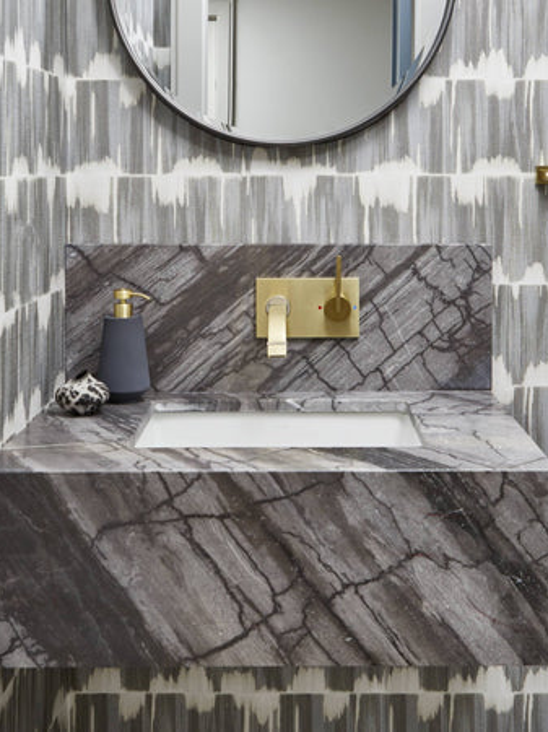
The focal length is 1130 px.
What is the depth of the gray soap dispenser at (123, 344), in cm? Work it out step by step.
Endpoints: (124, 287), (123, 401)
True size ≈ 19.1 cm
Size in pixels = √((124 − 123)² + (401 − 287)²) = 114 px
Depth = focal length × true size / size in pixels = 1130 × 19.1 / 114 = 189.3 cm
